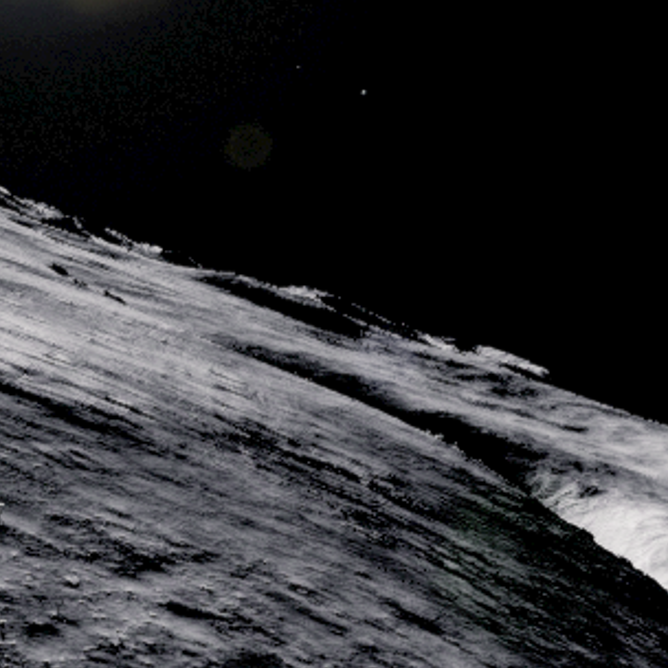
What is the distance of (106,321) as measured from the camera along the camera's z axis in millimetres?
34547

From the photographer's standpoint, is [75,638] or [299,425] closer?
[75,638]

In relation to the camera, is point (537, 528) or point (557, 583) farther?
point (537, 528)

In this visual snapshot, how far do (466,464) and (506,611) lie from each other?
1927 centimetres

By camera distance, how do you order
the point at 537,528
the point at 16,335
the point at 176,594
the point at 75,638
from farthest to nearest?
the point at 537,528 → the point at 16,335 → the point at 176,594 → the point at 75,638

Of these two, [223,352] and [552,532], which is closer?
[552,532]

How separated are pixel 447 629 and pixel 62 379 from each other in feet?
36.3

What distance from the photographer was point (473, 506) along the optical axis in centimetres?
2818

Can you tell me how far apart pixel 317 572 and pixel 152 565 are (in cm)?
400

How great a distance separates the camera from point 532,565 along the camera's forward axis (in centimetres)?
2440

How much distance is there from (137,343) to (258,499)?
639 inches

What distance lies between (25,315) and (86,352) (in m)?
4.77

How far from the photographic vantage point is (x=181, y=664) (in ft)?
28.0

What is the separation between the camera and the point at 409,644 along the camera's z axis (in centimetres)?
1289

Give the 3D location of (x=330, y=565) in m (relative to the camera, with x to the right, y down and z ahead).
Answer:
(-0.10, 4.43, 14.52)

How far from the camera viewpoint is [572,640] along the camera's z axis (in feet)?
62.2

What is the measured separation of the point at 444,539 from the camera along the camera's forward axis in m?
21.7

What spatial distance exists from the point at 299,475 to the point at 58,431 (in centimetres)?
780

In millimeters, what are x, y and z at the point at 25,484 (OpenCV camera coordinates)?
(-4854, 2295, 11253)

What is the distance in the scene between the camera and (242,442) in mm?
20776

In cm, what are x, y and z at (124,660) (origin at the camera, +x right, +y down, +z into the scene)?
(-229, 346, 808)

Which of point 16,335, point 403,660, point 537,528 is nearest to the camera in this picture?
point 403,660

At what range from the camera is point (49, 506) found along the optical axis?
10939 millimetres
